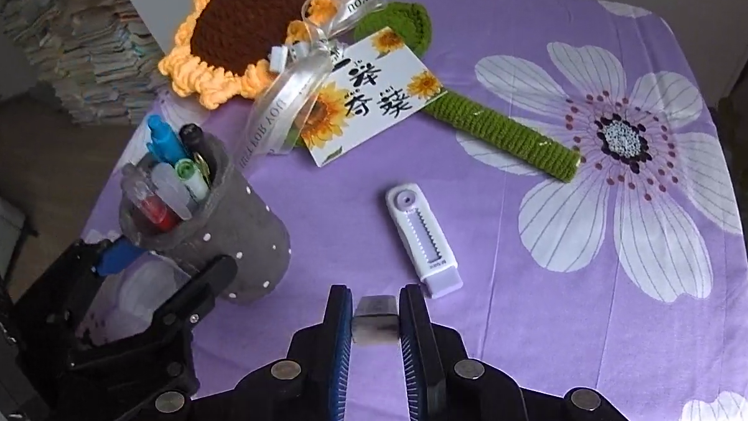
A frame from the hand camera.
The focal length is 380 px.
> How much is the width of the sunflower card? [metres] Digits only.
0.10
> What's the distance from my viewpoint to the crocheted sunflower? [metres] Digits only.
0.32
